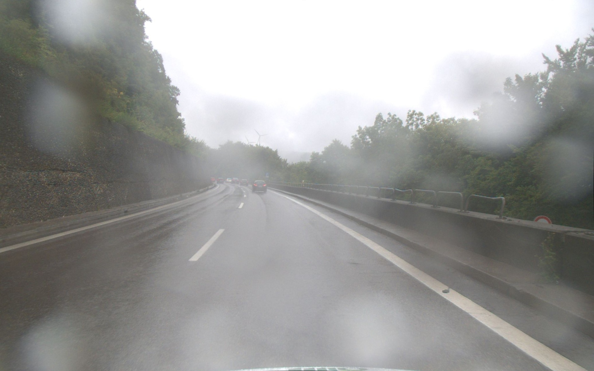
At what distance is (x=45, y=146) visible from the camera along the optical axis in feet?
54.8

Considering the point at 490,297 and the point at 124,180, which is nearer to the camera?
the point at 490,297

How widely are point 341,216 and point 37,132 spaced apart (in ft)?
40.8

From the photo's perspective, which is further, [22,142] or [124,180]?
[124,180]

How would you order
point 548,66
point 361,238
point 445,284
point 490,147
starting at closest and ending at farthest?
1. point 445,284
2. point 361,238
3. point 548,66
4. point 490,147

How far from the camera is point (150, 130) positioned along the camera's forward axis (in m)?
37.8

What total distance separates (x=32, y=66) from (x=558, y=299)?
17790 millimetres

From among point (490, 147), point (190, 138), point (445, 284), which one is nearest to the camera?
point (445, 284)

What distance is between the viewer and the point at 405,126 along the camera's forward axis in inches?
2328

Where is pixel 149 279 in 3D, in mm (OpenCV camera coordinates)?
(-2302, 1398, 7547)

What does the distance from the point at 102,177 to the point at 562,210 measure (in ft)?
72.5

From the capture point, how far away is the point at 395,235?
1329cm

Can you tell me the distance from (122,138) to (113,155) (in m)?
3.20

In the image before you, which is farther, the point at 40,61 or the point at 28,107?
the point at 40,61

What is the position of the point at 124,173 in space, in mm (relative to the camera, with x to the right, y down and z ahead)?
(-9092, -426, 25578)

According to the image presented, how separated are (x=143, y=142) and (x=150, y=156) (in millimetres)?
1351

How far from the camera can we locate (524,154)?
93.3 ft

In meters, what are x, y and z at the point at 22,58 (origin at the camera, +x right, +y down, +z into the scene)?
(-9.67, -4.07, 17.28)

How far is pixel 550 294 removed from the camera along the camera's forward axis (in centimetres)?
637

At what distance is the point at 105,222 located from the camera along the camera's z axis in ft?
56.6

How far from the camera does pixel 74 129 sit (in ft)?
64.8

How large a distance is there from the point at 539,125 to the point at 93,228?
82.1ft

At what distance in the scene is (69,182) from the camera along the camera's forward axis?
1806cm
